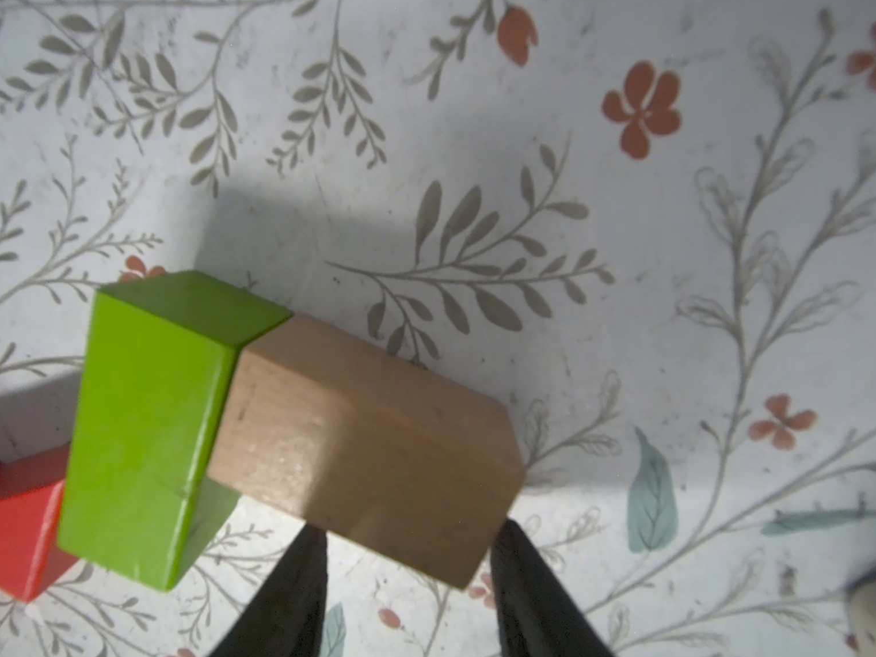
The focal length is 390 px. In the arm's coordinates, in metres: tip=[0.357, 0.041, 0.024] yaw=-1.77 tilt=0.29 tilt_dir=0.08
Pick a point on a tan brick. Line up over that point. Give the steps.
Tan brick: pixel (357, 450)
Spot straight below the gripper: (421, 501)
Gap right in the picture ~ -0.011 m
Gap up in the picture ~ 0.029 m
Picture right, in the arm's axes = (cos(yaw), sin(yaw)) = (cos(-1.77), sin(-1.77)) = (-0.198, -0.980)
Picture up, in the arm's axes = (-sin(yaw), cos(yaw)) = (0.980, -0.198)
Move = gap right * picture right + gap up * picture up = -0.011 * (-0.198, -0.980) + 0.029 * (0.980, -0.198) = (0.031, 0.005) m
New position = tip + move = (0.357, 0.041) + (0.031, 0.005) = (0.388, 0.046) m
Length of the move = sqrt(0.031**2 + 0.005**2) = 0.031 m
Lined up before the move (within 0.02 m)? 0.031 >= 0.02, so no
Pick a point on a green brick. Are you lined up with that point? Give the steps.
Green brick: pixel (148, 426)
Spot straight below the gripper: (421, 501)
Gap right in the picture ~ -0.055 m
Gap up in the picture ~ 0.033 m
Picture right, in the arm's axes = (cos(yaw), sin(yaw)) = (cos(-1.77), sin(-1.77)) = (-0.198, -0.980)
Picture up, in the arm's axes = (-sin(yaw), cos(yaw)) = (0.980, -0.198)
Move = gap right * picture right + gap up * picture up = -0.055 * (-0.198, -0.980) + 0.033 * (0.980, -0.198) = (0.043, 0.047) m
New position = tip + move = (0.357, 0.041) + (0.043, 0.047) = (0.400, 0.088) m
Length of the move = sqrt(0.043**2 + 0.047**2) = 0.064 m
Lined up (within 0.02 m)? 0.064 >= 0.02, so no
